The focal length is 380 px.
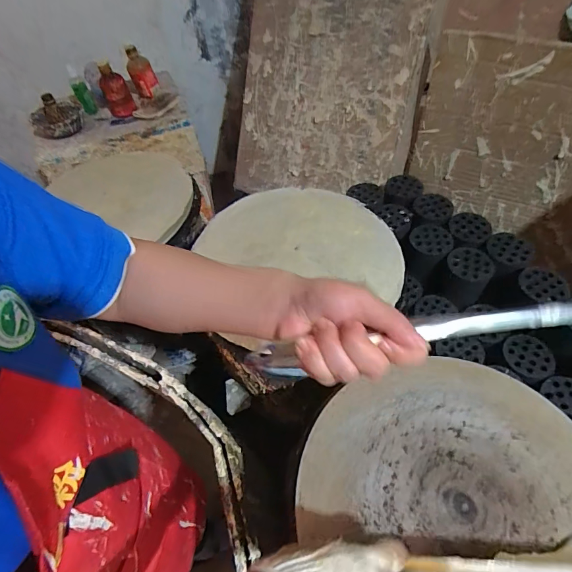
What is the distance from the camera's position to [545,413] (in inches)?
19.59

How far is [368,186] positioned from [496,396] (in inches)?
26.87

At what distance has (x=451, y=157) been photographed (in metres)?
1.184

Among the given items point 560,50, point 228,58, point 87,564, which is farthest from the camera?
point 228,58

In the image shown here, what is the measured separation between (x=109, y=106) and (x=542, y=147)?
1.248m

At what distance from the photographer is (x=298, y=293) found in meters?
0.295

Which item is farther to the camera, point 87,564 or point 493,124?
point 493,124

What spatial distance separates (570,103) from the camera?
995mm

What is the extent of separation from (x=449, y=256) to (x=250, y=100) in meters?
0.941

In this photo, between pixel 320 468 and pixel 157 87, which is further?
pixel 157 87

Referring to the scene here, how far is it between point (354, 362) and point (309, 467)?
0.290 metres

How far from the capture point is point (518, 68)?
994 mm

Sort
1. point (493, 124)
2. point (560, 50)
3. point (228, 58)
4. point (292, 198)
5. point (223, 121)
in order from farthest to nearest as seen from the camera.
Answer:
point (223, 121), point (228, 58), point (493, 124), point (560, 50), point (292, 198)

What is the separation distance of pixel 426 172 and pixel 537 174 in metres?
0.327

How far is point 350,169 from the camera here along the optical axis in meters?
1.253

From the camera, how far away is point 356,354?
263mm

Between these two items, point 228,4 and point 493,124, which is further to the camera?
point 228,4

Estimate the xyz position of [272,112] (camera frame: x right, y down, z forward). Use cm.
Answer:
(-4.8, -61.8, 134.6)

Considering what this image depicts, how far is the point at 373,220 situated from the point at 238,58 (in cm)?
122.8

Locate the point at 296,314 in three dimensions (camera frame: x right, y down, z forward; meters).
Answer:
(0.008, 0.022, 0.291)

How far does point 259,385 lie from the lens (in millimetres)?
746

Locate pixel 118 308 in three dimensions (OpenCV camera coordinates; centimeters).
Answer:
(-16.7, 2.3, 37.7)

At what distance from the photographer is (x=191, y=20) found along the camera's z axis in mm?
1426
